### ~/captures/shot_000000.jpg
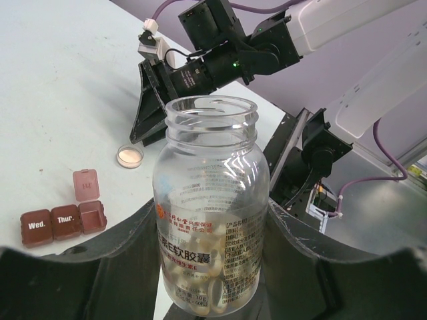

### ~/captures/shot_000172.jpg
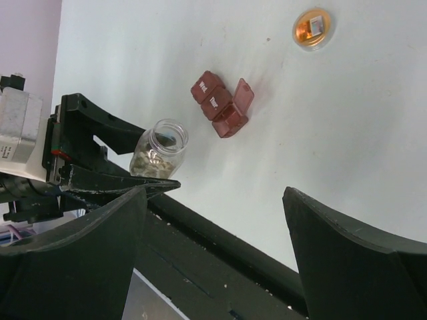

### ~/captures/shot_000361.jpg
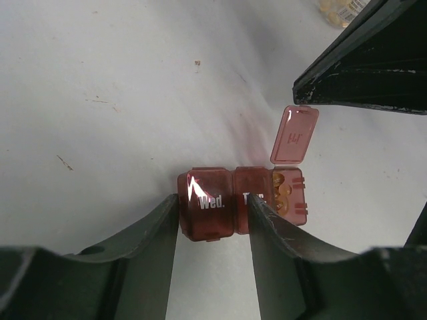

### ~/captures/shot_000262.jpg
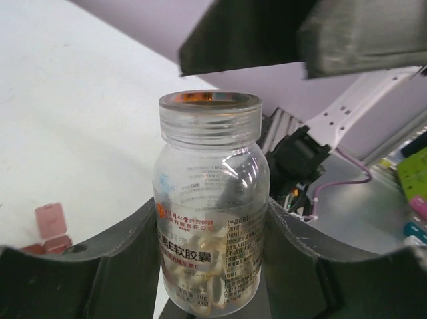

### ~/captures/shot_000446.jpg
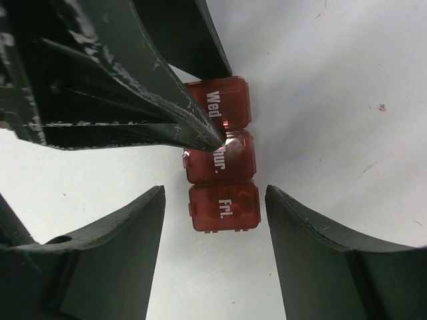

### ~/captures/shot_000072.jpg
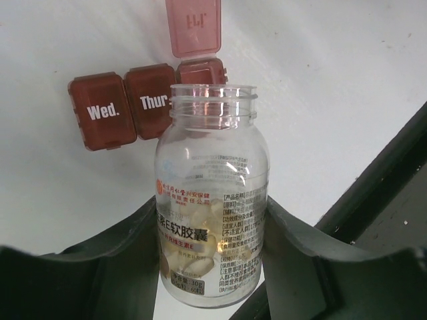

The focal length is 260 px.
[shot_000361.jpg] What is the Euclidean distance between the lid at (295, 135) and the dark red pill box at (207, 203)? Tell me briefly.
Estimated: 7.1 cm.
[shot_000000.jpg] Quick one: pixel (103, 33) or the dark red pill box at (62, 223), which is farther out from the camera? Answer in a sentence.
Pixel (103, 33) is more distant.
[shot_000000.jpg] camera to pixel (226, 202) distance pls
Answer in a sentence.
It's about 10.4 cm away.
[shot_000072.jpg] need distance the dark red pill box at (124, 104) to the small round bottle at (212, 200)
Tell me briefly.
8.0 cm
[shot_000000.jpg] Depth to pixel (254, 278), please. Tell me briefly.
Around 12.9 cm.
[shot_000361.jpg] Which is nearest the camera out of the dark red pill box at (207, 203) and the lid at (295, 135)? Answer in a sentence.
The closer one is the dark red pill box.
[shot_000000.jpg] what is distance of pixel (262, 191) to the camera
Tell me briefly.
Close to 11.2 cm.
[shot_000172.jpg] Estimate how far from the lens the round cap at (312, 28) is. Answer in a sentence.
Its depth is about 26.1 cm.
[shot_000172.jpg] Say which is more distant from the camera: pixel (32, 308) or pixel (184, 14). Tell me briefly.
Pixel (184, 14), I'd say.
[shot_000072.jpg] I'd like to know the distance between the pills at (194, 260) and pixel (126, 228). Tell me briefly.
approx 3.0 cm
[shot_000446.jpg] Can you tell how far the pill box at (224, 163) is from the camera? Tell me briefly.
Looks like 14.6 cm.
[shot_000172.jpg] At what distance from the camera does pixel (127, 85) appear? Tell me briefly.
Somewhere near 47.2 cm.
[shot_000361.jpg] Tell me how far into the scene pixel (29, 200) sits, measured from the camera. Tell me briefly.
Maybe 12.4 cm.
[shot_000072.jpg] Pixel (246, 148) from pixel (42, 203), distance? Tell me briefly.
Roughly 13.8 cm in a straight line.
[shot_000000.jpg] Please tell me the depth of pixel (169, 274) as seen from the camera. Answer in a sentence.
The depth is 12.2 cm.
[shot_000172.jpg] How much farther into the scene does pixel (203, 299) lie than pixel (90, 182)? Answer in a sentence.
I'd say 15.1 cm.
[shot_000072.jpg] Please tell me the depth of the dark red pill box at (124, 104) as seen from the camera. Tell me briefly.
14.1 cm, roughly.
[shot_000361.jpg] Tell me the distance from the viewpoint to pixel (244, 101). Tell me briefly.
19.2 cm or so.
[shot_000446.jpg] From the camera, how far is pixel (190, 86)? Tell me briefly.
Looks like 14.4 cm.
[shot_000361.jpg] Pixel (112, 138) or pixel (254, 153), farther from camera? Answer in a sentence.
Pixel (254, 153) is further away.
